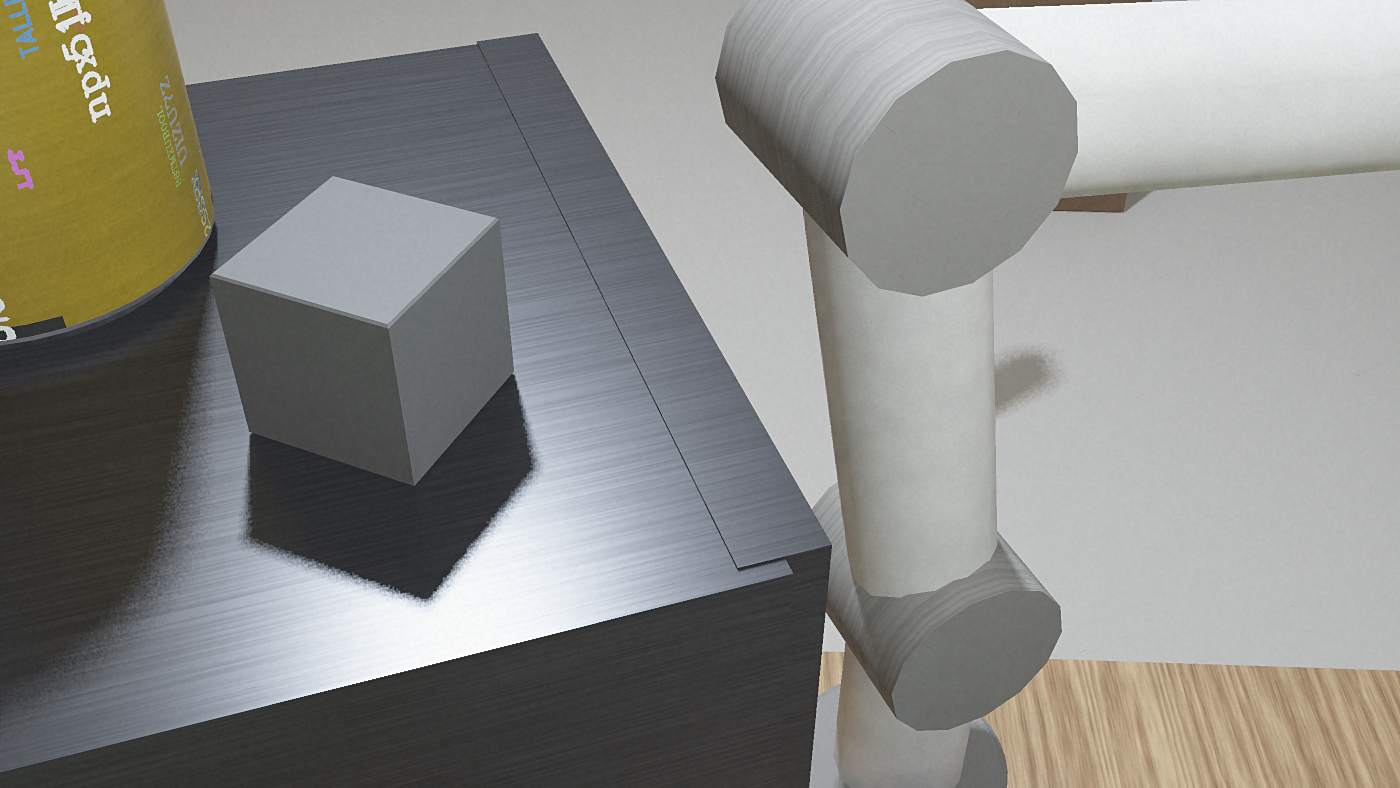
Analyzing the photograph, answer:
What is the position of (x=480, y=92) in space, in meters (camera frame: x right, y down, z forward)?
(-0.054, -0.074, 0.349)

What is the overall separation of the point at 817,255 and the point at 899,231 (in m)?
0.059

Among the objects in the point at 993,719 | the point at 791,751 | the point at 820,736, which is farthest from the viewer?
the point at 993,719

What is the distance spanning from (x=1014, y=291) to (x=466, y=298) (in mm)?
2074

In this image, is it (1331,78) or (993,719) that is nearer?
(1331,78)

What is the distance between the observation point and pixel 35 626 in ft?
0.710

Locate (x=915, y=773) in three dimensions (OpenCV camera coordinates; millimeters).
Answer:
(104, 184, 690)

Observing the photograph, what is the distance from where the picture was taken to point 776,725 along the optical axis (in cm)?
25.0

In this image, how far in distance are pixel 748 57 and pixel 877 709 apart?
0.330 metres

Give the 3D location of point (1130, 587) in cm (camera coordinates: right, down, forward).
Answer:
(53.0, 23.8, 175.6)

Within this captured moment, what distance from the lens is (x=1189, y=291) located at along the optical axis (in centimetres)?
224.3

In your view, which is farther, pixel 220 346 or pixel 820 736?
pixel 820 736

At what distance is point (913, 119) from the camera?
0.424 meters

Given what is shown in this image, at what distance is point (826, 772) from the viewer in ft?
2.385

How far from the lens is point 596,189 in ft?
1.030

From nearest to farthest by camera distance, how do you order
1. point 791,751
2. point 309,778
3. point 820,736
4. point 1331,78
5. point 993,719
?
point 309,778 → point 791,751 → point 1331,78 → point 820,736 → point 993,719

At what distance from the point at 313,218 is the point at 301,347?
25 millimetres

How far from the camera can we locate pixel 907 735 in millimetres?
671

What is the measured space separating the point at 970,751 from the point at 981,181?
38.6 centimetres

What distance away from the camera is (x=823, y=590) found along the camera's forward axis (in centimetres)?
23.7

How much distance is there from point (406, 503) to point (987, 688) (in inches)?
17.82

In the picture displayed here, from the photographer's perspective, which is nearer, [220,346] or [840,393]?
[220,346]

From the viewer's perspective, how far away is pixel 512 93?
348mm
